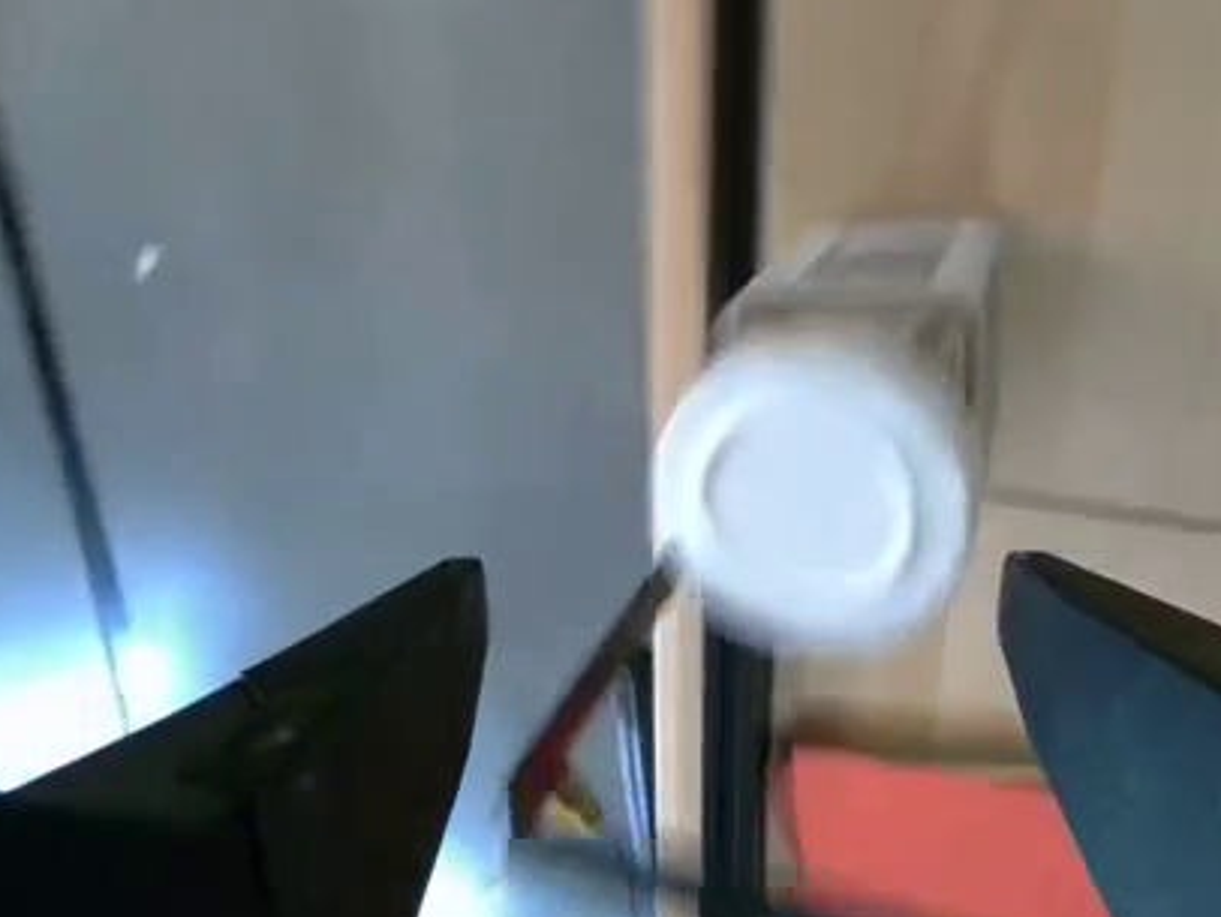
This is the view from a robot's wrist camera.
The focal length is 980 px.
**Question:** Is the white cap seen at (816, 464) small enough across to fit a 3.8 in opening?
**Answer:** yes

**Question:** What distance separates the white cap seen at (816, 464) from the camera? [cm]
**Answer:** I'd estimate 12.5 cm.

